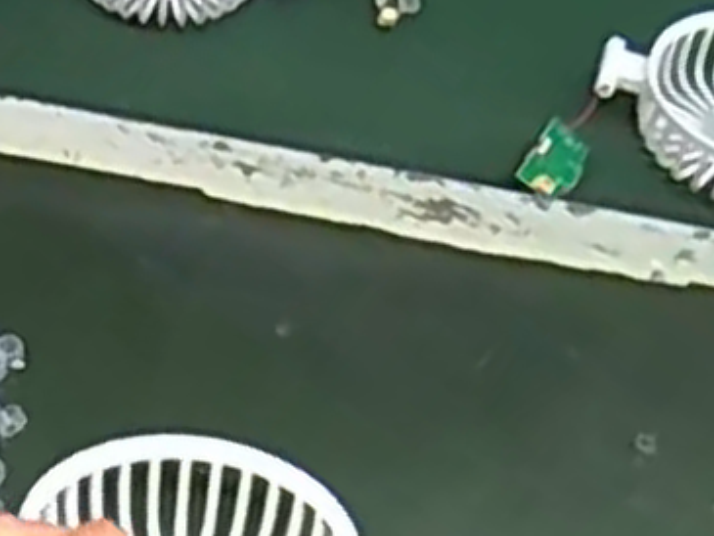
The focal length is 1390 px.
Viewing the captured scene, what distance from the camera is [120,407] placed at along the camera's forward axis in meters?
0.442

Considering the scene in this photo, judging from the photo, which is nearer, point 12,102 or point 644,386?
point 644,386

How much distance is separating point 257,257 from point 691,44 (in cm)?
22.1

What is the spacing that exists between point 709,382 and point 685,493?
0.141 feet

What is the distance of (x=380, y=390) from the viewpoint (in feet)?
1.505

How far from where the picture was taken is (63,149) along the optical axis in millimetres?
508

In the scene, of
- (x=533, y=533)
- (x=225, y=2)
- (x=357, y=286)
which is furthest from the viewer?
(x=225, y=2)

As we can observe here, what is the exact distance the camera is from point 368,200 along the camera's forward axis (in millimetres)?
523

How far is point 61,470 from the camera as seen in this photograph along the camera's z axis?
392mm

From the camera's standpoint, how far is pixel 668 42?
1.927 ft

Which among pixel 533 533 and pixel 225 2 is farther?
pixel 225 2

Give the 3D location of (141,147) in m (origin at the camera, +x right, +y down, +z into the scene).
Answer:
(-0.081, -0.045, 0.520)

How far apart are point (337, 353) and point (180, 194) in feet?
0.281

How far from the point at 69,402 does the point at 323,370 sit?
0.084 meters

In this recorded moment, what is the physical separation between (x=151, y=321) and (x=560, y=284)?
14.3 cm

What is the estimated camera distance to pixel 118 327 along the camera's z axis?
1.504ft

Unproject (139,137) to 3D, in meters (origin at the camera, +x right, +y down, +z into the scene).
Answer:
(-0.083, -0.050, 0.526)

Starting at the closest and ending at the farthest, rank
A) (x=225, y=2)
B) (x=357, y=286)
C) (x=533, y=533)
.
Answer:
(x=533, y=533), (x=357, y=286), (x=225, y=2)

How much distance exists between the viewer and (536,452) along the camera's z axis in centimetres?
45.5

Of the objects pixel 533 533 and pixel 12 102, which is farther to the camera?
pixel 12 102

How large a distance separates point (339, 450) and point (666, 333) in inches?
4.87

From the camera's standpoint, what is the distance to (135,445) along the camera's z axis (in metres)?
0.406

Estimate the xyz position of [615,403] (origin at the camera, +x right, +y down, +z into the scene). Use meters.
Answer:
(0.083, 0.044, 0.471)
